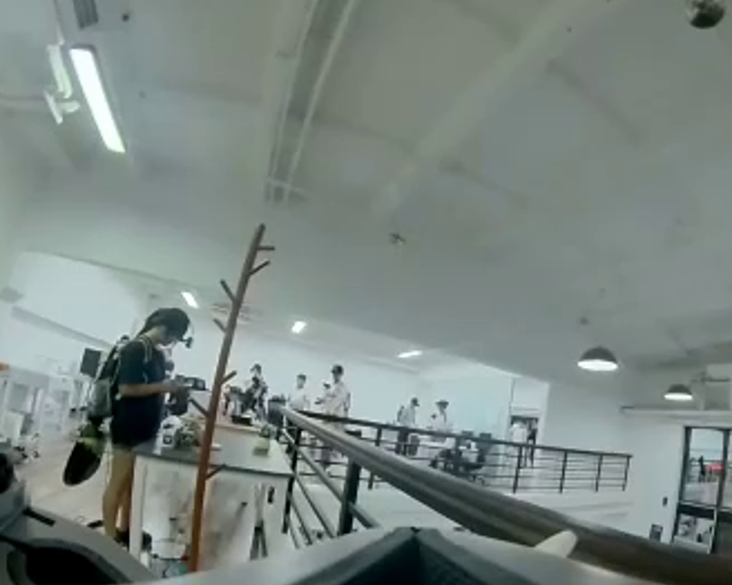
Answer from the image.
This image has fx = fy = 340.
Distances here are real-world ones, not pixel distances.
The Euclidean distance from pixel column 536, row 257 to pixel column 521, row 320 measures 1.1 m.
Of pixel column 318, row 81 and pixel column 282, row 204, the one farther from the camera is pixel column 282, row 204.
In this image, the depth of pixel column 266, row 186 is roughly 4.0 m.
